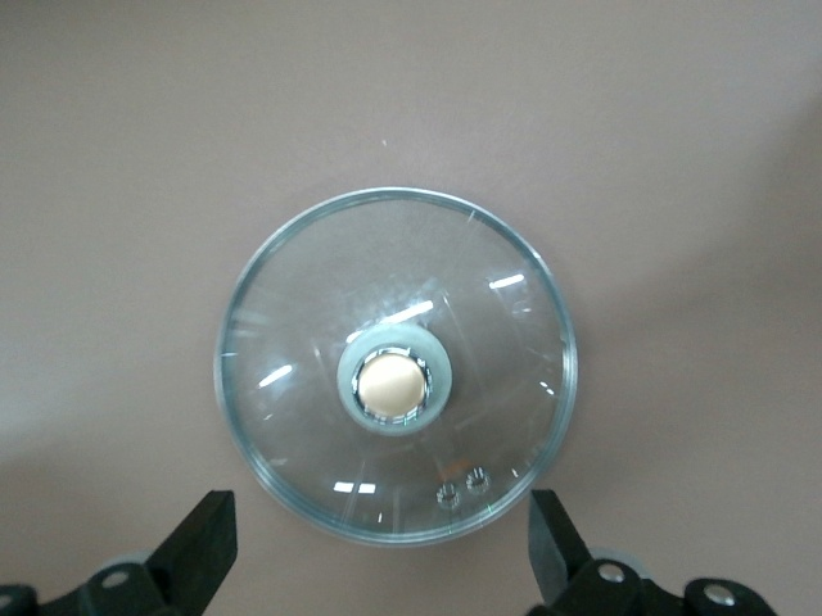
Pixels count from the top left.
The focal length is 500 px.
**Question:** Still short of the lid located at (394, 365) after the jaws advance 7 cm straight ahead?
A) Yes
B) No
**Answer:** A

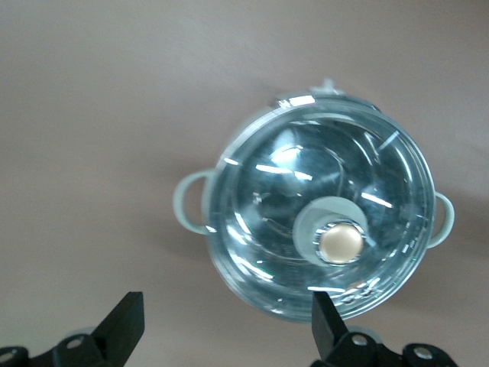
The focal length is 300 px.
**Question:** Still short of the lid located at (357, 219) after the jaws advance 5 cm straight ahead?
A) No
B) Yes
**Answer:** B

